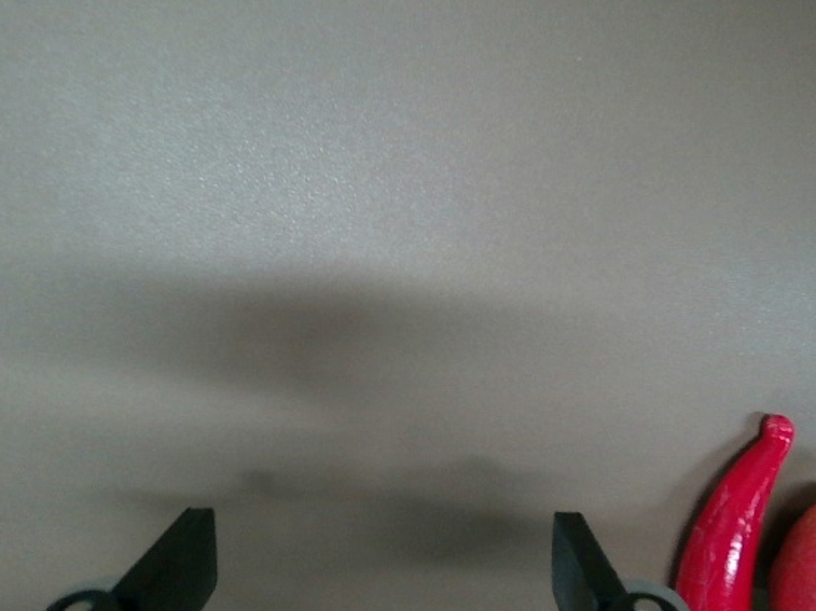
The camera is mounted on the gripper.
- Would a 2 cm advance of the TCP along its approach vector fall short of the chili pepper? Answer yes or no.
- Yes
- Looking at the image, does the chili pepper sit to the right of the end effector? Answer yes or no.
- Yes
